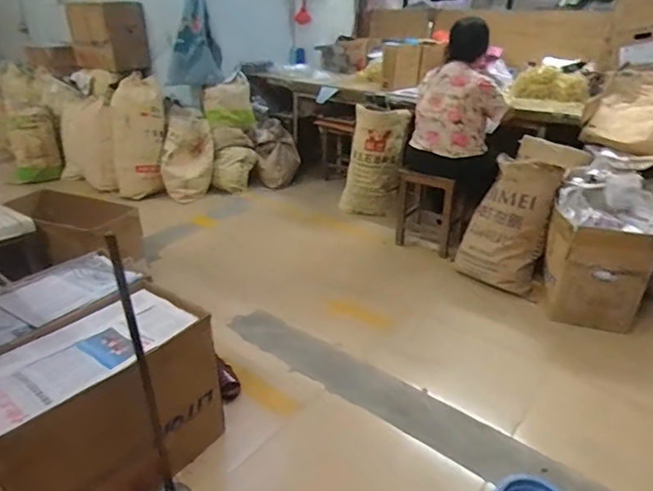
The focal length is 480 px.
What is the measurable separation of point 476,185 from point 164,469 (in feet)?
5.892

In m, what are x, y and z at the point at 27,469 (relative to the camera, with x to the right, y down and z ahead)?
(-0.637, 0.478, 1.004)

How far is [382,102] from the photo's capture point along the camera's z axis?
9.166 ft

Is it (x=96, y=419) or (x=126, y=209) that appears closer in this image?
(x=96, y=419)

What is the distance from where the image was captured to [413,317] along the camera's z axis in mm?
2321

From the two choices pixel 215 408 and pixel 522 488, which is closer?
pixel 522 488

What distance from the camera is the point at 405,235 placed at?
8.240 feet

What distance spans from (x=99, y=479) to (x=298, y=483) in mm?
519

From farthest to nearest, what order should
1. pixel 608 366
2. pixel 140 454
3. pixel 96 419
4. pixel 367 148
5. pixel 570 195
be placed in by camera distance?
pixel 367 148
pixel 570 195
pixel 608 366
pixel 140 454
pixel 96 419

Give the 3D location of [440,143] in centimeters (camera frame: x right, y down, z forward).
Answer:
(51.7, -46.4, 222.9)

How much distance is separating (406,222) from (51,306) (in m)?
1.702

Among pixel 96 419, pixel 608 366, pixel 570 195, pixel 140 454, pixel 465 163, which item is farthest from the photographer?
pixel 465 163

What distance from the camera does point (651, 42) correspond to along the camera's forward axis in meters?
2.368

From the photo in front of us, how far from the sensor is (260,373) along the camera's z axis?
171.5 cm

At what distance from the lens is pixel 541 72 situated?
103.20 inches

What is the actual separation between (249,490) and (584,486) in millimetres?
921

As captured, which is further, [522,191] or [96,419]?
[522,191]

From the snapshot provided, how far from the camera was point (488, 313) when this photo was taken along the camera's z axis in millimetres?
2138

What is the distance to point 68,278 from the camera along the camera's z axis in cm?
146.9

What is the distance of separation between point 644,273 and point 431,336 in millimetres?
843

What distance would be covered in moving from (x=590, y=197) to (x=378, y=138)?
107.4 centimetres

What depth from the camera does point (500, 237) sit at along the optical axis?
2111 mm

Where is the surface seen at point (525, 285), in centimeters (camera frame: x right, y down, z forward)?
(86.9, 17.4, 214.9)
